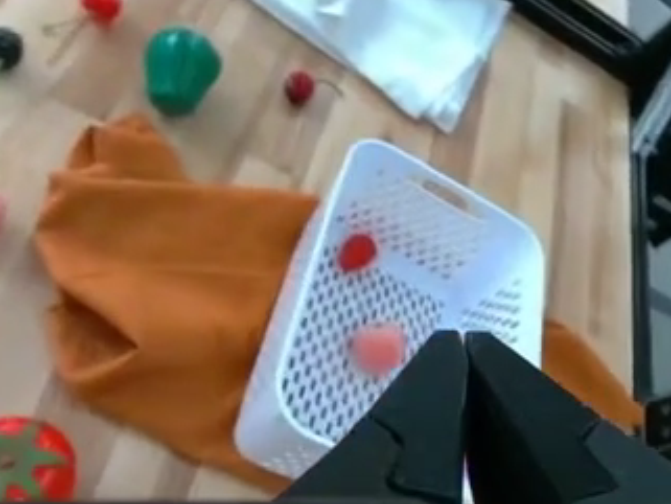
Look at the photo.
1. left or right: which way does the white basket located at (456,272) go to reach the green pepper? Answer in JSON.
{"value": "left"}
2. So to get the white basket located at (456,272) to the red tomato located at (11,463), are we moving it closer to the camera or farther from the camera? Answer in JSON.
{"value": "closer"}
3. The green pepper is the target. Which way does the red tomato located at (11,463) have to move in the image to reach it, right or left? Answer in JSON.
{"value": "right"}
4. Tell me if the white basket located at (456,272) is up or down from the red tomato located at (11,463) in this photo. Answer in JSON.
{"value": "up"}
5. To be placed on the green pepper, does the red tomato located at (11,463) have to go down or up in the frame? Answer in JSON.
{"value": "up"}
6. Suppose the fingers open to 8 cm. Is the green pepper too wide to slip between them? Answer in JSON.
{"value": false}
